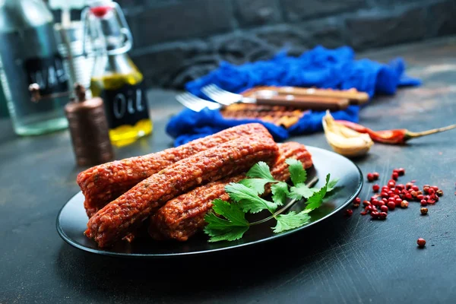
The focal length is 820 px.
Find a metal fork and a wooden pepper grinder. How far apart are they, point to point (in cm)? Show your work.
Metal fork: pixel (276, 99), depth ≈ 82.6 cm
Wooden pepper grinder: pixel (88, 129), depth ≈ 73.9 cm
Gap in the image plane ≈ 17.7 cm
Depth gap = 82.6 − 73.9 = 8.7 cm
Distance = √(gap in the image plane² + depth gap²) = √(17.7² + 8.7²) = 19.7 cm
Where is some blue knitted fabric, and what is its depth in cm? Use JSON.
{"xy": [294, 76], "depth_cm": 91.1}
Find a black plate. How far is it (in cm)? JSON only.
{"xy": [198, 242], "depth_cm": 54.6}
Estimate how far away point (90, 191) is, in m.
0.571
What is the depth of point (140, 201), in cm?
55.0
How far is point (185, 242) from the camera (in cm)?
54.9
